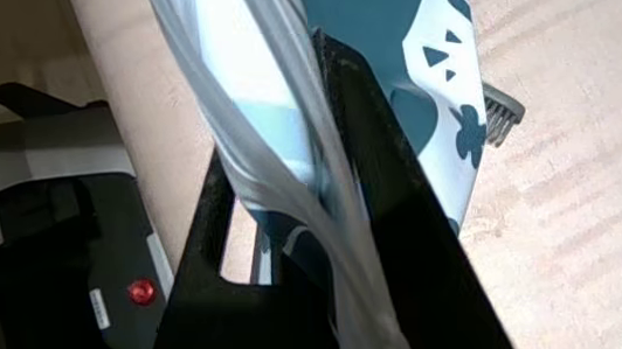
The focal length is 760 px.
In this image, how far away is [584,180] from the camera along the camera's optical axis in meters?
0.273

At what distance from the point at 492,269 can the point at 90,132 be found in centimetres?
66.5

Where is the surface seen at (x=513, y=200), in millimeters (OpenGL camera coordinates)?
(69, -8, -273)

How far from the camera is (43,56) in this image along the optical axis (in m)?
1.130

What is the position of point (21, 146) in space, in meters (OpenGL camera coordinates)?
(-0.336, 0.033, -0.856)

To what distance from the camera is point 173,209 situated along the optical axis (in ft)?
0.908

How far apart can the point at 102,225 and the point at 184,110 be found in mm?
603

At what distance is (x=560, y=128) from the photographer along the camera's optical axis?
0.279 metres

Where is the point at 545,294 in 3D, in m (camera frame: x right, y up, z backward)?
(0.076, -0.038, -0.263)

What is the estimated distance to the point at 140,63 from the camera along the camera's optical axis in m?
0.287

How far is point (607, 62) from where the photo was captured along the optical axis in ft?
0.930

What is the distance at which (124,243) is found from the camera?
83.6 centimetres

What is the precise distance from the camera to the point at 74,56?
1.129m

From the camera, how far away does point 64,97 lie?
111.2 cm
